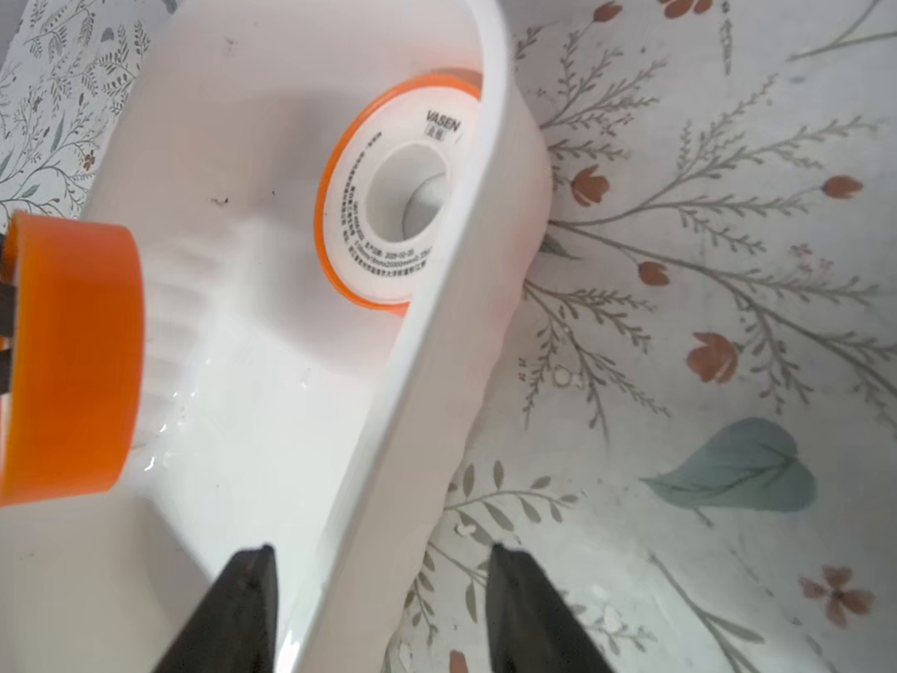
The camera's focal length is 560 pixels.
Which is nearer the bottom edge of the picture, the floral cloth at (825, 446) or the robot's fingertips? The robot's fingertips.
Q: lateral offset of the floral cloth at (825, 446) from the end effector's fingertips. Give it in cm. 9.8 cm right.
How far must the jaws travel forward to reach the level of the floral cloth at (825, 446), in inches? 1.2 in.
